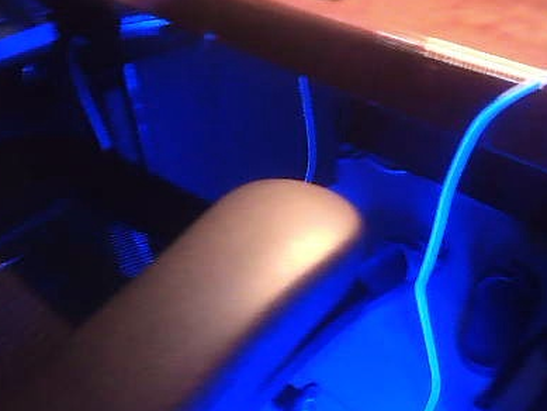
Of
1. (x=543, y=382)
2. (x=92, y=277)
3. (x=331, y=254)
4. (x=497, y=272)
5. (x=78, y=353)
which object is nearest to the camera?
(x=78, y=353)

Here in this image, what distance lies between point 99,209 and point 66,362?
1.453 feet

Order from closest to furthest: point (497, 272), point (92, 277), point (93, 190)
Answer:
point (92, 277)
point (93, 190)
point (497, 272)

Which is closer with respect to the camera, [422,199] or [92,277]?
[92,277]

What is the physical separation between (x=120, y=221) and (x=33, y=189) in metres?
0.131

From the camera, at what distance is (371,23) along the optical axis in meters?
0.464

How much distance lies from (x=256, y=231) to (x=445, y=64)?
17.2 centimetres

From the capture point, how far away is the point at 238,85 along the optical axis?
1394mm

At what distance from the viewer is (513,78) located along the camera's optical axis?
39.2 centimetres

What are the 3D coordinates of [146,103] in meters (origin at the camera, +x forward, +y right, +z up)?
(1.256, -0.244, 0.198)

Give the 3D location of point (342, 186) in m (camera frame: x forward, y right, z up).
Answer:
(1.689, 0.183, 0.050)

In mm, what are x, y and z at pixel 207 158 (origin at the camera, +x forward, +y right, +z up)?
(1444, -147, 106)

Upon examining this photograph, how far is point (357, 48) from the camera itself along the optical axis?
46.7cm

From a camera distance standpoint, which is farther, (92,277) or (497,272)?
(497,272)

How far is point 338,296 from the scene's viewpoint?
15.09 inches

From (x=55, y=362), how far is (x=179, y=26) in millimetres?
385

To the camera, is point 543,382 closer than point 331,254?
No

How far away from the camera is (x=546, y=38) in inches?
16.72

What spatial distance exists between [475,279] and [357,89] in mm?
962

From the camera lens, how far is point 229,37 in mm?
571

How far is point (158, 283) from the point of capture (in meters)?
0.355

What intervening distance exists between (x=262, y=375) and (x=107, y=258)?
0.386 m

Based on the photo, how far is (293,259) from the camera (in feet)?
1.184
